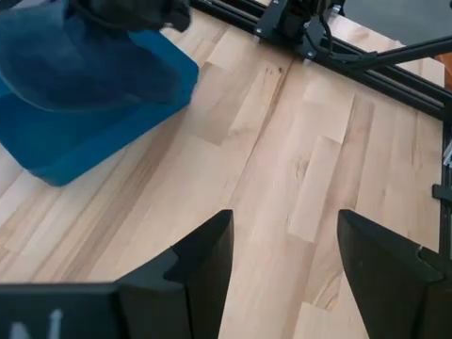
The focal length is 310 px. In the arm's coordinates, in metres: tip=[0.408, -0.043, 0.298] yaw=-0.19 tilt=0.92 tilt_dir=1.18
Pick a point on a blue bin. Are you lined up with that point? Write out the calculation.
Blue bin: pixel (59, 142)
Spot straight below the gripper: (204, 316)
Offset right in the image ≈ -0.217 m
Offset up in the image ≈ 0.208 m
Image right, in the arm's axes = (cos(yaw), sin(yaw)) = (cos(-0.19), sin(-0.19)) = (0.982, -0.189)
Image up, in the arm's axes = (-sin(yaw), cos(yaw)) = (0.189, 0.982)
Move = offset right * image right + offset up * image up = -0.217 * (0.982, -0.189) + 0.208 * (0.189, 0.982) = (-0.174, 0.245) m
Goal = tip + move = (0.408, -0.043) + (-0.174, 0.245) = (0.234, 0.202) m
Length of the move = sqrt((-0.174)^2 + 0.245^2) = 0.301 m
Lined up (within 0.02 m)? 0.301 >= 0.02, so no
